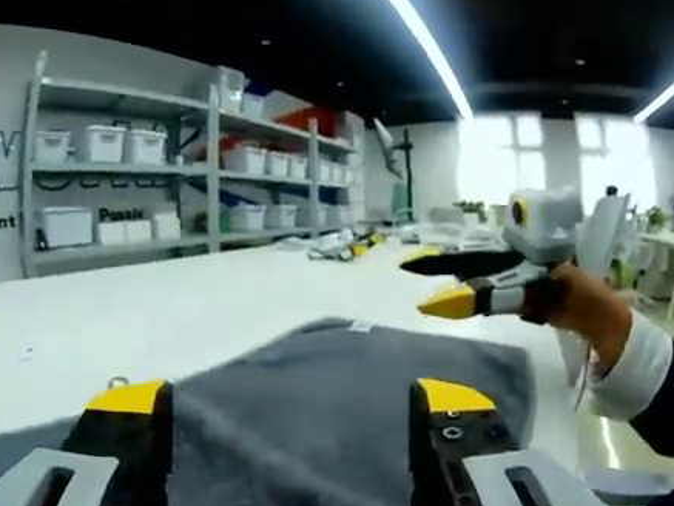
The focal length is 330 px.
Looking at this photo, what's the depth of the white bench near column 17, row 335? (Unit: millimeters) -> Roughly 308 millimeters from the viewpoint.
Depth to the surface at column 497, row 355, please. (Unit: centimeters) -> That's 37.5 centimeters.
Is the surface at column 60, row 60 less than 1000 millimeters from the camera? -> nope
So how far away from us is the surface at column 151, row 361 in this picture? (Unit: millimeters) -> 336 millimeters, roughly.
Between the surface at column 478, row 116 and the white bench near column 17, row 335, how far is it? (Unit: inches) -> Somewhere around 242.7 inches.
